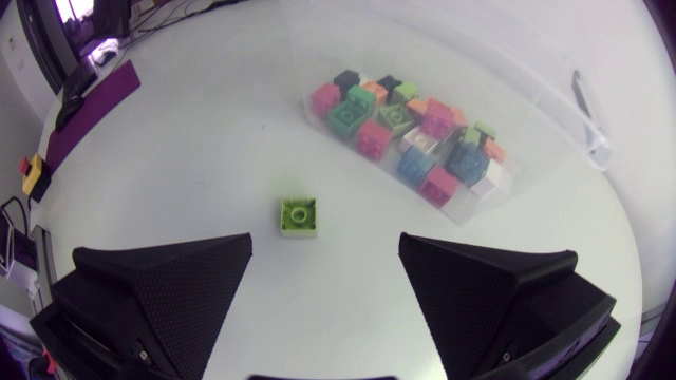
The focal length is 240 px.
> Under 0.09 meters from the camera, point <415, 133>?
Nope.
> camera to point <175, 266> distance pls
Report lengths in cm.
Depth: 5.0 centimeters.
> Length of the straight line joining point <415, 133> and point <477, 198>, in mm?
Just about 82 millimeters.
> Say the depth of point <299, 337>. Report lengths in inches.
6.7 inches from the camera.
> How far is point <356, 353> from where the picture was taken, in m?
Point <356, 353> sits about 0.163 meters away.
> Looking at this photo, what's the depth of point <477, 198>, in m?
Its depth is about 0.183 meters.
